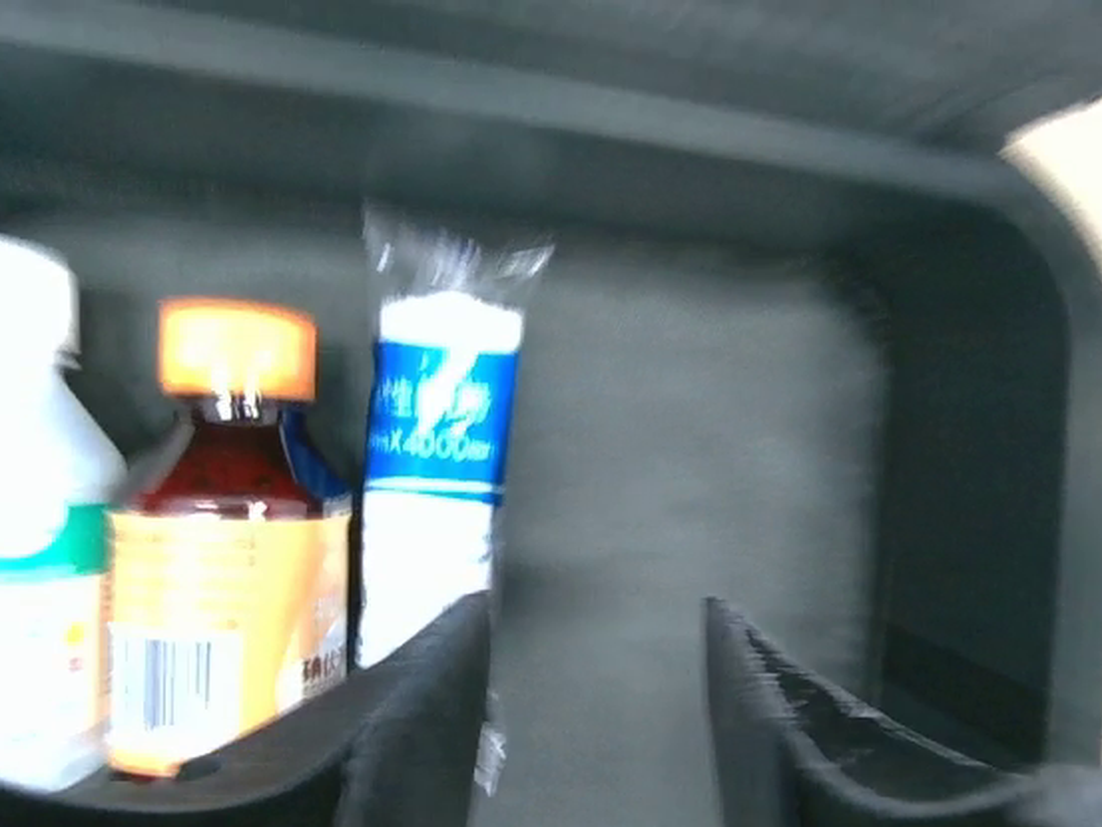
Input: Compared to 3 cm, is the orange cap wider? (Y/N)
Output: N
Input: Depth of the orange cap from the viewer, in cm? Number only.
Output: 14
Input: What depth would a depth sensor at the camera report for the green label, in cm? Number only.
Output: 14
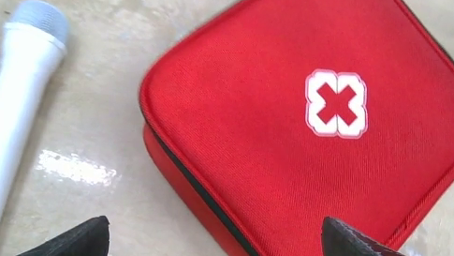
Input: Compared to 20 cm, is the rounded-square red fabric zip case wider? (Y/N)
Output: Y
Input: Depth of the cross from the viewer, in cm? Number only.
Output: 29
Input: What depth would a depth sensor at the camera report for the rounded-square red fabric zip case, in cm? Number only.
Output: 28
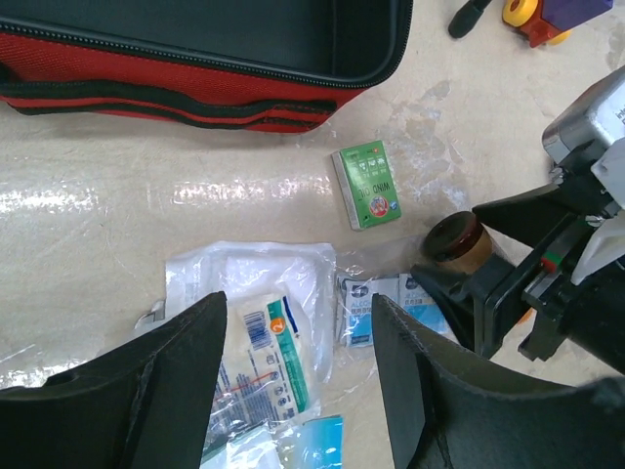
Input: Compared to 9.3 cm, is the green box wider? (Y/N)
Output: N
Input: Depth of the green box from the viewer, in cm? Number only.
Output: 27
